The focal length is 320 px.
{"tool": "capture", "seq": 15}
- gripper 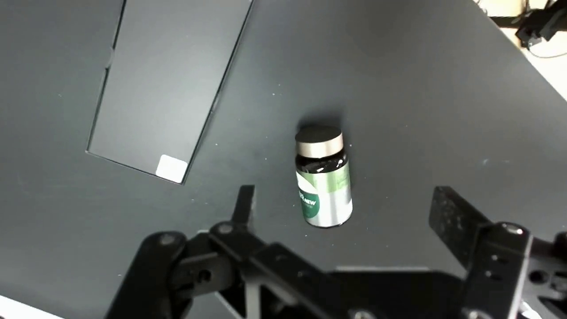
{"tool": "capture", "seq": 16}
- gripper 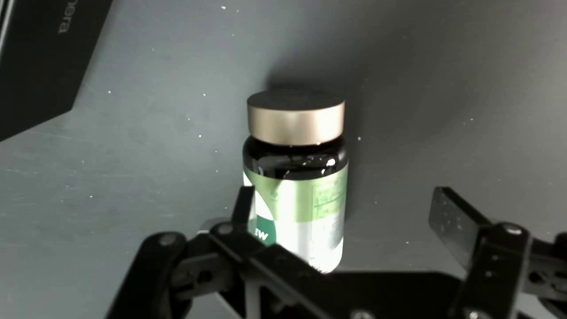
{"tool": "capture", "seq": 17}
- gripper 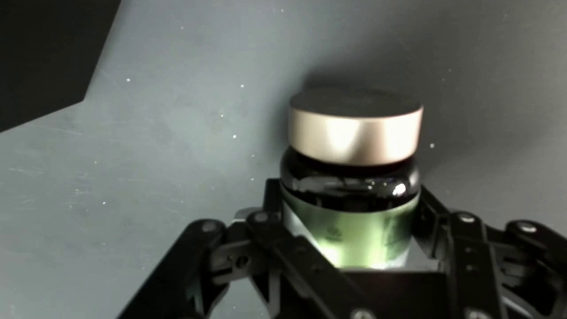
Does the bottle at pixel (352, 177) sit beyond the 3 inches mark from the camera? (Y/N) Y
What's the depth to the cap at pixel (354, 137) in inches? 4.9 inches
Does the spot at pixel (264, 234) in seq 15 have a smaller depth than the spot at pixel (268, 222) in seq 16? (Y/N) N
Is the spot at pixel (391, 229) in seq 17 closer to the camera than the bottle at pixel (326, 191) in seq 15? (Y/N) Y
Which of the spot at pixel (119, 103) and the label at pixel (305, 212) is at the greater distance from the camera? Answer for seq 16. the spot at pixel (119, 103)
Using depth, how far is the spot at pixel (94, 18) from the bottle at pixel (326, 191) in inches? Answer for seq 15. 12.4 inches
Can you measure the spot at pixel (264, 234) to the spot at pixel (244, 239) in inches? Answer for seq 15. 14.8 inches
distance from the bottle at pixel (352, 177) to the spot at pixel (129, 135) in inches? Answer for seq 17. 5.6 inches
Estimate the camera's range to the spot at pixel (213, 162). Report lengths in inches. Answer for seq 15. 16.6 inches
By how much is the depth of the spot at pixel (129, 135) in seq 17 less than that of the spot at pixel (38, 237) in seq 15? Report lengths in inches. 9.8 inches
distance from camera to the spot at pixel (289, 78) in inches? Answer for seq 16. 8.5 inches
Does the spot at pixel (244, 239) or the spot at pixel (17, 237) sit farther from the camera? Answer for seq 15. the spot at pixel (17, 237)
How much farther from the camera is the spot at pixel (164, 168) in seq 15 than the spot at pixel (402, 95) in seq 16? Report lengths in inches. 8.0 inches
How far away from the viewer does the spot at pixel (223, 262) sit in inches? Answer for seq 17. 4.4 inches
